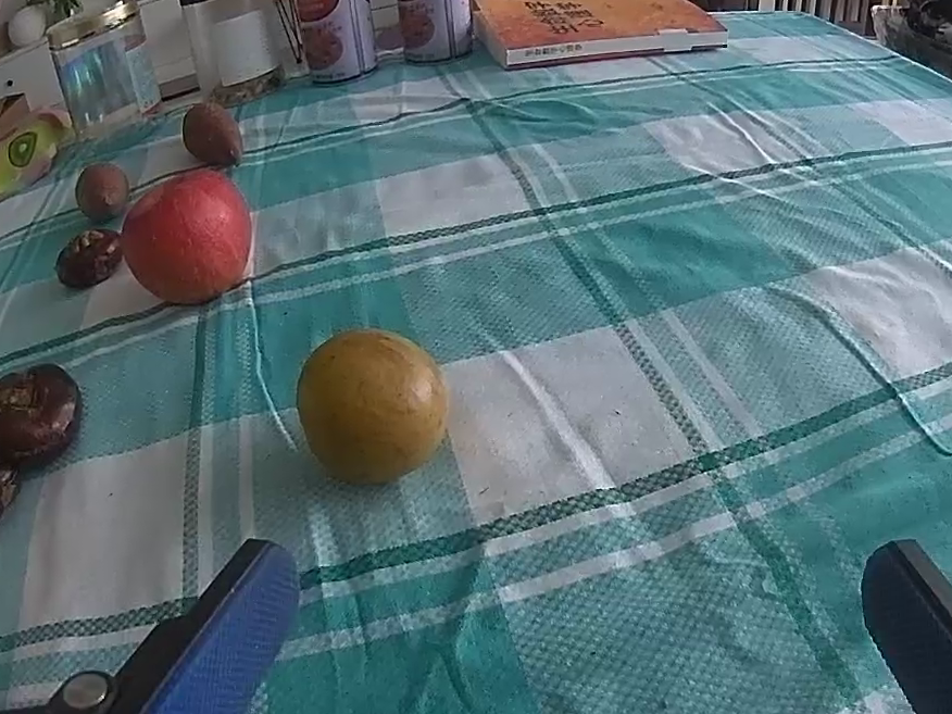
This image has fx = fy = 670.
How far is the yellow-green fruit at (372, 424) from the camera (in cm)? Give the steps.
Real size ~ 4.7 cm
Endpoints: (372, 329), (372, 483)
Size in pixels = 483 - 329 = 154 px
Distance = focal length * real size / size in pixels = 670 * 4.7 / 154 = 20.4 cm
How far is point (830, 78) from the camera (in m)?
0.502
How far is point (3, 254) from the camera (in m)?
0.345
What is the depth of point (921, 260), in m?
0.305
